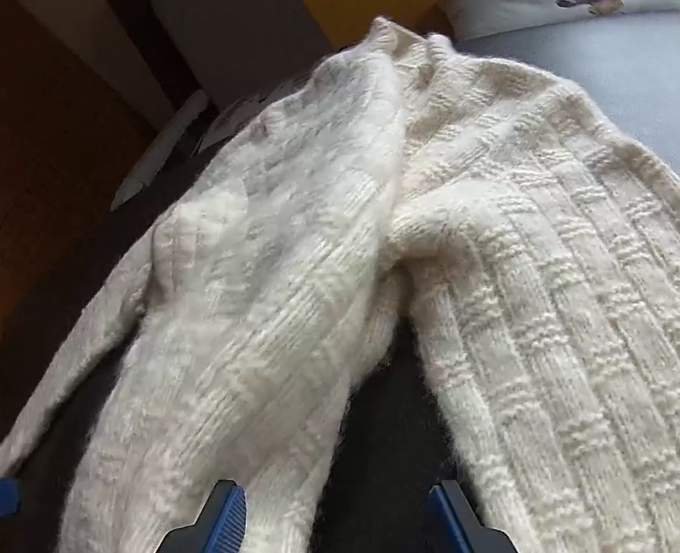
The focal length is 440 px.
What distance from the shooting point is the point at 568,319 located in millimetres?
134

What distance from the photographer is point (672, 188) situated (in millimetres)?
142

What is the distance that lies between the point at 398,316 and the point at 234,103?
940mm

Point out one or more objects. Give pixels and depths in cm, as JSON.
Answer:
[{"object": "cream knitted sweater", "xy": [593, 336], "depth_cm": 12.6}]

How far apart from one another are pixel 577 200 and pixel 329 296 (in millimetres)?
113

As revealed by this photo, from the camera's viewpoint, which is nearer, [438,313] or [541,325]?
[541,325]

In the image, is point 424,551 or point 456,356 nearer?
point 424,551

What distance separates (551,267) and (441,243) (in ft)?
0.15

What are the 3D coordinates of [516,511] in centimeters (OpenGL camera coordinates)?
(5.1, -6.4, -10.4)

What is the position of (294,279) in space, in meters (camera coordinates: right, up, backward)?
(-0.017, -0.001, -0.163)

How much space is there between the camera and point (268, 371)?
0.14 m

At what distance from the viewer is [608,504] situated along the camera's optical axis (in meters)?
0.09

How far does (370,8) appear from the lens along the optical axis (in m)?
0.80

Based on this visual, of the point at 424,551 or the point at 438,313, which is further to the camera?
the point at 438,313

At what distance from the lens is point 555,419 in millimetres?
116

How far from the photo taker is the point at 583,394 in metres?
0.12

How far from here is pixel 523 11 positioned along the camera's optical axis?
54.0 cm

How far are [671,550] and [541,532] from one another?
0.129 feet
